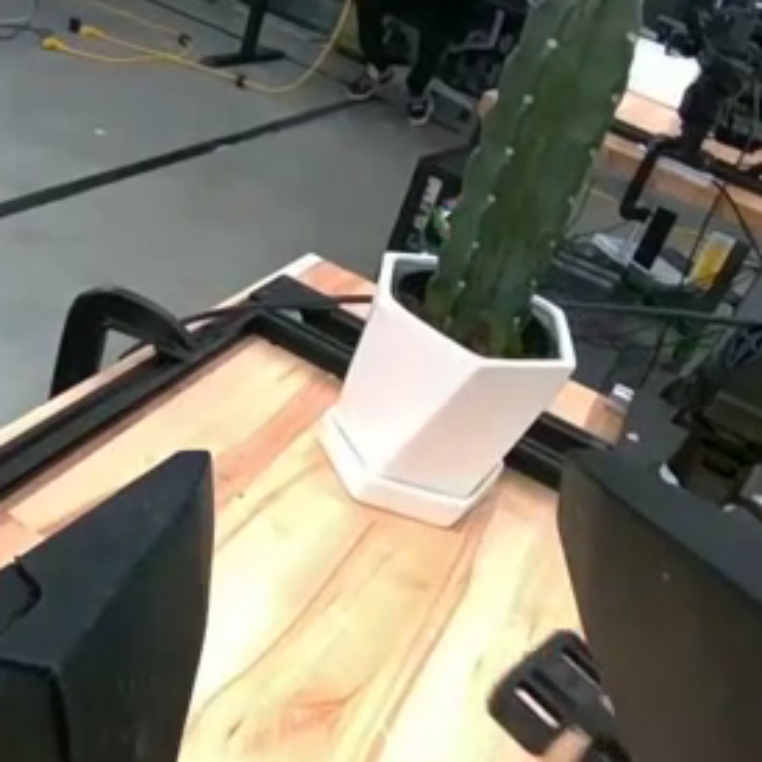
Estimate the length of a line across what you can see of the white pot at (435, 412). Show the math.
True size ~ 11.8 cm
Opposite edges: (352, 363), (527, 426)
Size in the image = sqrt((527 - 352)**2 + (426 - 363)**2) = 186 px
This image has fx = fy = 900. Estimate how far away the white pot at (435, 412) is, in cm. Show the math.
Distance from the camera = focal length * true size / size in the image = 900 * 11.8 / 186 = 57.1 cm
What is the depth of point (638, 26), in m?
0.48
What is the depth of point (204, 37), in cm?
504.1
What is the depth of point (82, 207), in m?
2.88
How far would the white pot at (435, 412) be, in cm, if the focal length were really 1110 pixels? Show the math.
Distance from the camera = focal length * true size / size in the image = 1110 * 11.8 / 186 = 70.4 cm
